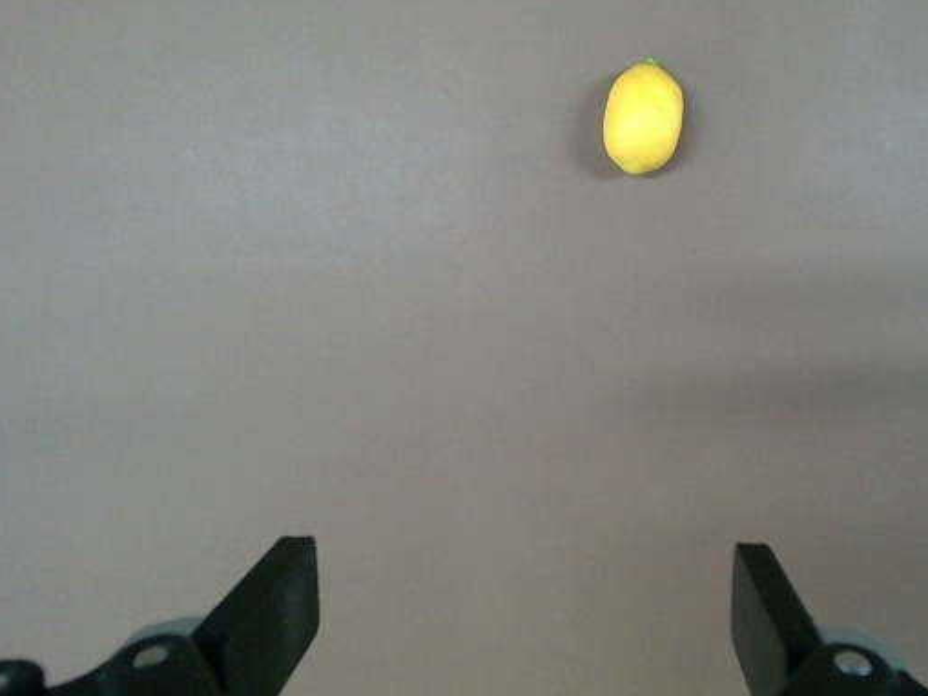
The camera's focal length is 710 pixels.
(1) For a two-finger grasp, how wide is the lemon?
A: 11 centimetres
B: 6 centimetres
Solution: B
(2) Looking at this photo, what's the depth of the lemon?
A: 28 centimetres
B: 54 centimetres
Solution: B
(3) Figure out the length of the lemon.
A: 9 centimetres
B: 3 centimetres
C: 5 centimetres
Solution: A
